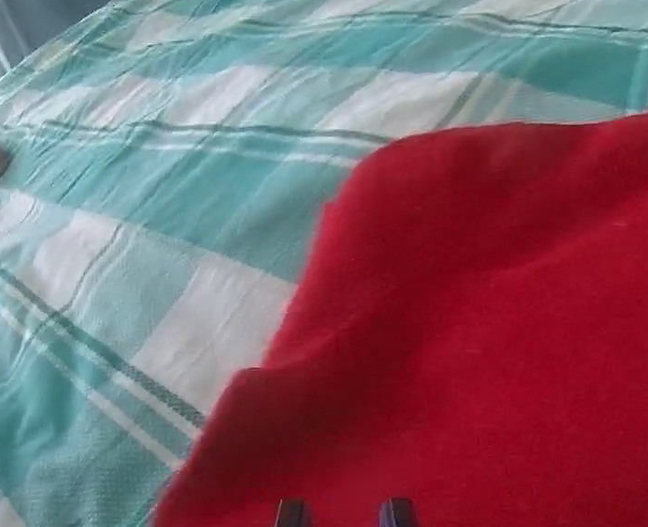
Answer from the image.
how far away is the spot at pixel x=459, y=151 from the camera in this shot
[inches] Leave out the unit. 9.0
Is the spot at pixel x=339, y=241 set back farther from the camera than the folded red garment at x=545, y=354? Return a boolean. Write 'skip' for anything that's not in the picture. True
